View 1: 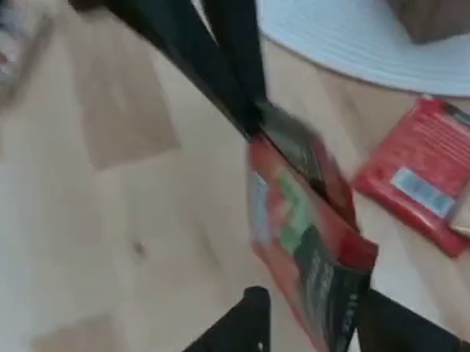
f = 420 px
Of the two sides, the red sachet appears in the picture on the right.
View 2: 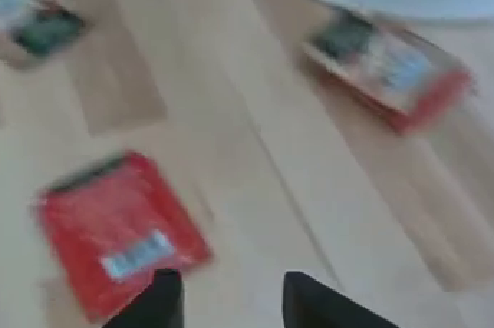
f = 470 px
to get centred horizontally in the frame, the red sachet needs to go right.
